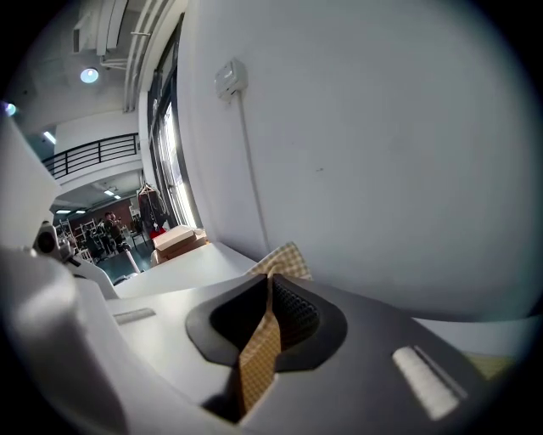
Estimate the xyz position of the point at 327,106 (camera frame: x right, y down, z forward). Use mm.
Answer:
(90, -173, 163)

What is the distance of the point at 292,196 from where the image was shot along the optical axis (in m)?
0.260

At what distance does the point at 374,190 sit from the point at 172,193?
2.456m

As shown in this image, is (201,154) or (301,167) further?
(201,154)

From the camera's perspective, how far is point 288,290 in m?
0.081

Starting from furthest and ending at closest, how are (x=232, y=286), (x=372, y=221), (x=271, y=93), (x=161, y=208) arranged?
(x=161, y=208), (x=271, y=93), (x=372, y=221), (x=232, y=286)

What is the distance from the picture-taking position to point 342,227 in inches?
8.44

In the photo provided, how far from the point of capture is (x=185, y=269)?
1.127ft

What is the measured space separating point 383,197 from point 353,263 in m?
0.137

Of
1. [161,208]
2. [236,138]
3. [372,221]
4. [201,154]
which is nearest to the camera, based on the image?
[372,221]

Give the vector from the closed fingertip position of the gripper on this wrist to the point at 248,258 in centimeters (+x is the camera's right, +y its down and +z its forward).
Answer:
(-6.1, 7.7, 24.8)

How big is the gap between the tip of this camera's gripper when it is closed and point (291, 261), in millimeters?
33

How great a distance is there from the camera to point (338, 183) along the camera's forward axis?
197 millimetres

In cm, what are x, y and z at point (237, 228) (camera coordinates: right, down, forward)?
(-11.3, 5.2, 42.0)

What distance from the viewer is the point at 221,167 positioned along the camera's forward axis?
37.7cm

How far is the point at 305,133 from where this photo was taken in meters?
0.201

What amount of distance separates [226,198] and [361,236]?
15.17 inches

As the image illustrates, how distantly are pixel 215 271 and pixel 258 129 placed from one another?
37.3 centimetres

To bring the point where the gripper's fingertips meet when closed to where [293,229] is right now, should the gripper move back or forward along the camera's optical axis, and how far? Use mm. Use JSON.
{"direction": "forward", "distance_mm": 178}

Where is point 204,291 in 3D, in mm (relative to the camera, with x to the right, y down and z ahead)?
(-41, 47, 65)

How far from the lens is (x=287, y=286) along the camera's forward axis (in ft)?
0.275

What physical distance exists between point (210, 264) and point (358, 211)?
40.3cm

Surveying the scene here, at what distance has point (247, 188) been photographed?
33.4 cm

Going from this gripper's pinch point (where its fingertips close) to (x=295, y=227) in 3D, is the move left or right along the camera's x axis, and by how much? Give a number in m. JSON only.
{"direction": "right", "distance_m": 0.059}

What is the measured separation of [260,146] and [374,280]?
370 millimetres

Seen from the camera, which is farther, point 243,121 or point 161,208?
point 161,208

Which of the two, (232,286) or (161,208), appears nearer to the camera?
(232,286)
